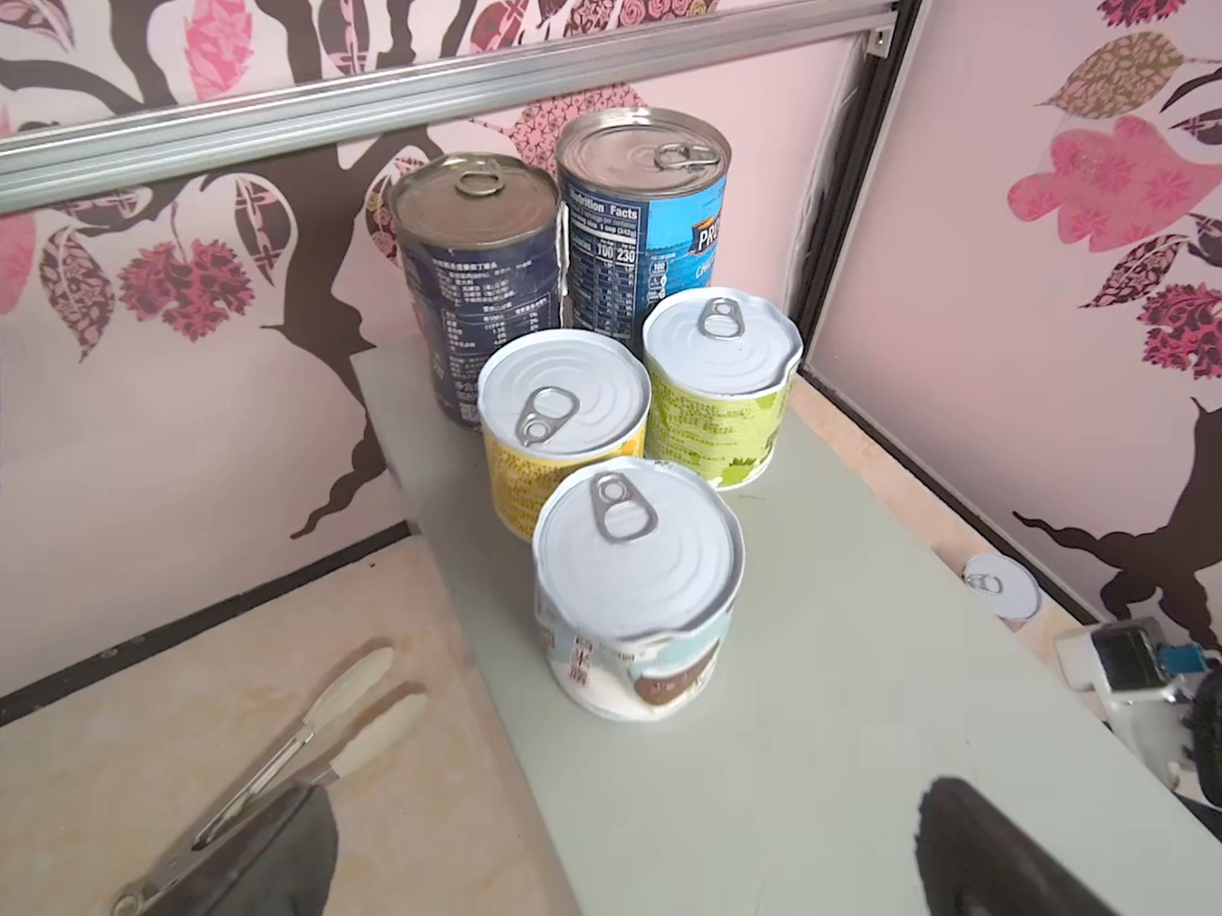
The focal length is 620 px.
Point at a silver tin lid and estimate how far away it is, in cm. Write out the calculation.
Position in the image: (637, 151)
Edges: (556, 153), (730, 153)
Apparent size = 730 - 556 = 174 px
Real size ≈ 8.4 cm
Depth = focal length * real size / apparent size = 620 * 8.4 / 174 = 29.9 cm
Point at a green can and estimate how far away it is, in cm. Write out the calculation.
Position in the image: (723, 347)
Edges: (648, 365), (785, 406)
Apparent size = sqrt((785 - 648)^2 + (406 - 365)^2) = 143 px
Real size ≈ 6.4 cm
Depth = focal length * real size / apparent size = 620 * 6.4 / 143 = 27.7 cm
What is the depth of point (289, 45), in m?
0.418
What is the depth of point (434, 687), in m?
0.599
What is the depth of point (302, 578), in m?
0.691
